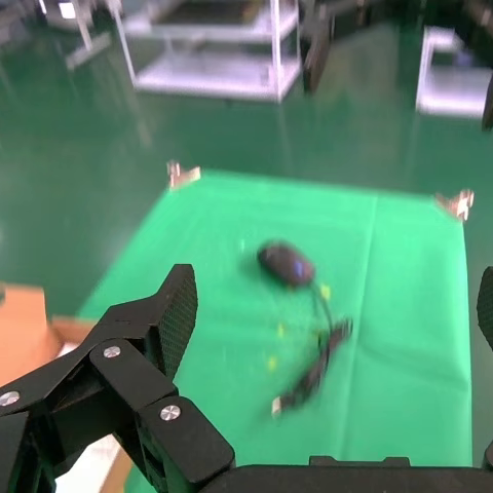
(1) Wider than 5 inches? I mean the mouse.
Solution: no
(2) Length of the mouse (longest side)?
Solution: ~3.5 inches
